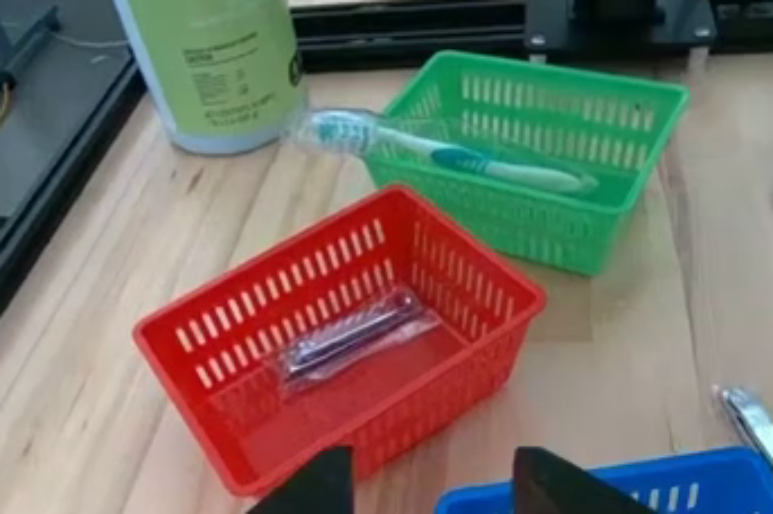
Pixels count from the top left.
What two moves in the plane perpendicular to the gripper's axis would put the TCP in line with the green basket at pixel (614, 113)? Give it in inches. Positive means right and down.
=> [5.0, -1.8]
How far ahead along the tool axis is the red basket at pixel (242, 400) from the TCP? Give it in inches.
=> 9.3
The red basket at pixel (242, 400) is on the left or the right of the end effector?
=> left
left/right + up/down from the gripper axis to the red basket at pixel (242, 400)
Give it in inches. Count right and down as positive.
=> [-2.9, 3.4]
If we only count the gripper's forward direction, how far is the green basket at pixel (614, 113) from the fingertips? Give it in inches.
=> 13.4
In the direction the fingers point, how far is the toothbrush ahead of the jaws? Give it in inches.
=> 12.1
